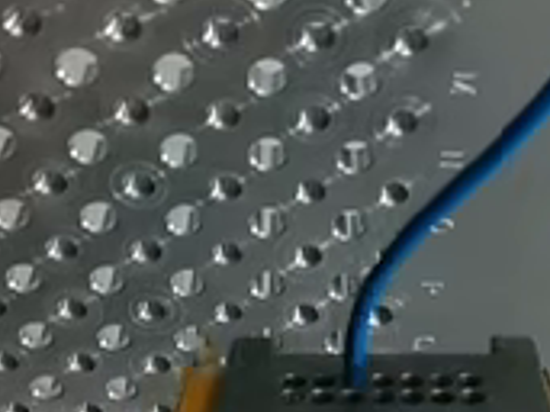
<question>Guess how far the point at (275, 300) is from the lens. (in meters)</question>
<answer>0.25 meters</answer>
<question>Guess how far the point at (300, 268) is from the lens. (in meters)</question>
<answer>0.24 meters</answer>
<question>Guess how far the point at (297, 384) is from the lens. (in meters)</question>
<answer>0.12 meters</answer>
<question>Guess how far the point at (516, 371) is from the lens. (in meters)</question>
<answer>0.12 meters</answer>
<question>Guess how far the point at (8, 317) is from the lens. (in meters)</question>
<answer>0.26 meters</answer>
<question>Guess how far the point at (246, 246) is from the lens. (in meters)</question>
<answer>0.24 meters</answer>
